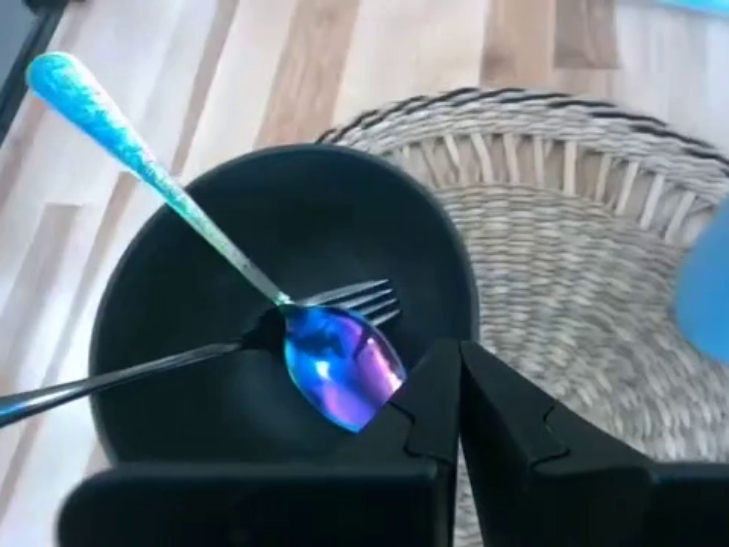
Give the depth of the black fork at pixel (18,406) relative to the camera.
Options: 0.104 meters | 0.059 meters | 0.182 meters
0.182 meters
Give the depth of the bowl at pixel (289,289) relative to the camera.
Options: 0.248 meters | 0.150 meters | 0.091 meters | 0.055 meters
0.248 meters
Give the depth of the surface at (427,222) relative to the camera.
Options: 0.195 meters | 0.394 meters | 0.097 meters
0.195 meters
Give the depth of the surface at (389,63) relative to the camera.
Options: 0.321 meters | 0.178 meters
0.321 meters
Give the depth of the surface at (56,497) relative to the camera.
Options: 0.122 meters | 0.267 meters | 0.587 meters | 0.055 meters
0.267 meters
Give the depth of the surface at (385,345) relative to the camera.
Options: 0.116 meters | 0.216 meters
0.216 meters
